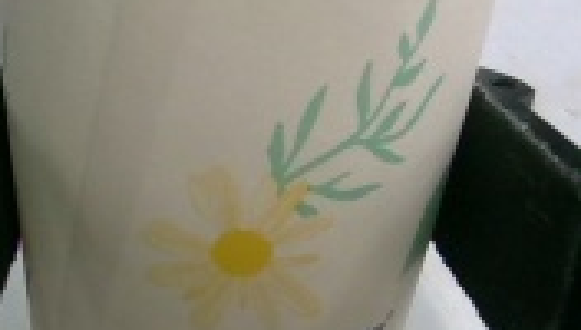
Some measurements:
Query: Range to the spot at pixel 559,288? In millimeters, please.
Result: around 79 millimeters
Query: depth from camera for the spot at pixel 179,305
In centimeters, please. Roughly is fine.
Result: around 8 centimeters
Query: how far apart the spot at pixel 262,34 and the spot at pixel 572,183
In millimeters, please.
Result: around 34 millimeters
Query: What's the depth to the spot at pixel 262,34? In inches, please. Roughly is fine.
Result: around 3 inches
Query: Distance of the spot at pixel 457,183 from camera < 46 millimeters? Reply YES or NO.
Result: NO
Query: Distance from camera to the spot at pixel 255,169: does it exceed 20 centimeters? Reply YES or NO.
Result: NO
